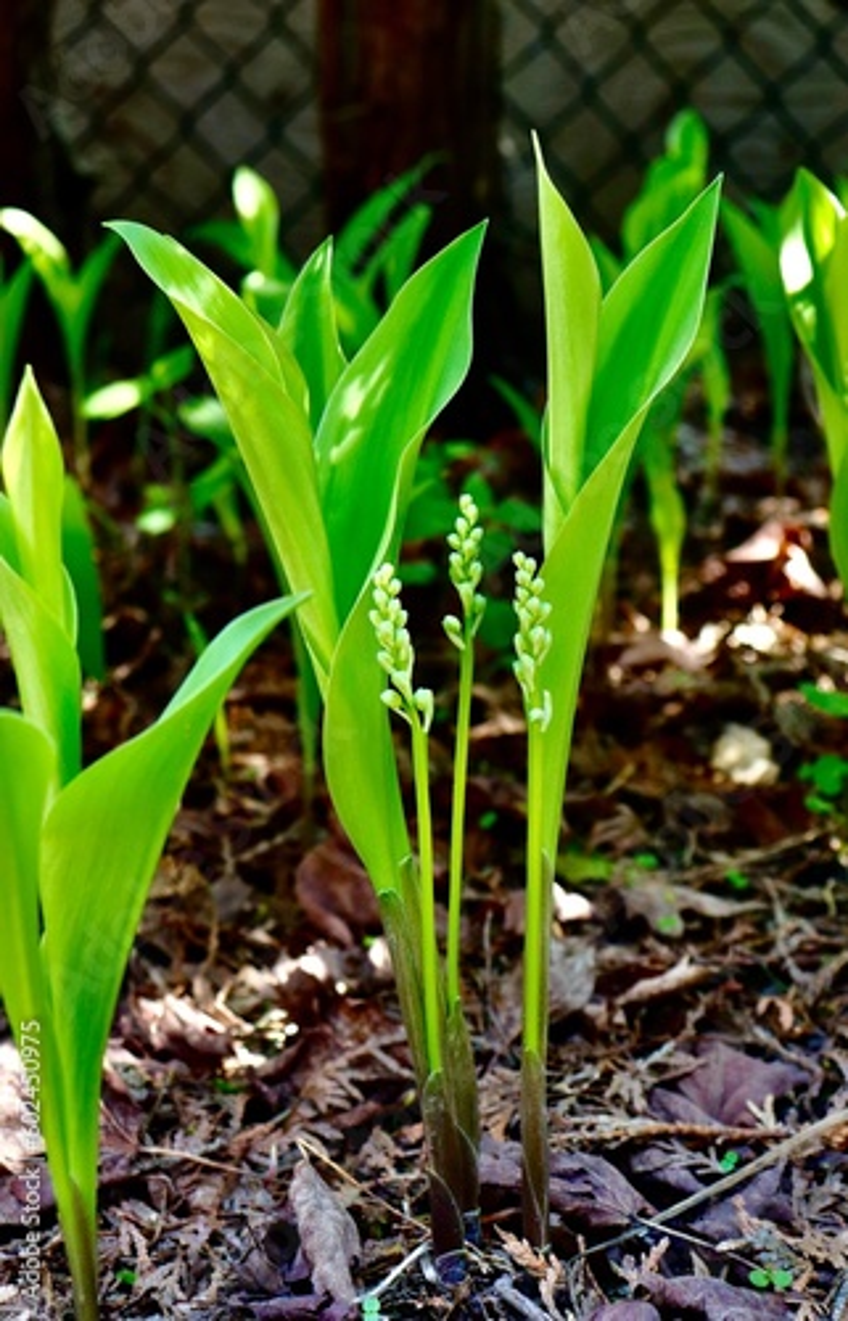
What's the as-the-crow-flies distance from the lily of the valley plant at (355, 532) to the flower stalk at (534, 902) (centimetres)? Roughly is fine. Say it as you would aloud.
Eight centimetres.
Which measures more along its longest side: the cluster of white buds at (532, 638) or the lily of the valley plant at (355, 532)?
The lily of the valley plant.
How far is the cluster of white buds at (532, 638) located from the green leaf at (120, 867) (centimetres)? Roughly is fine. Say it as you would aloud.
Nine centimetres.
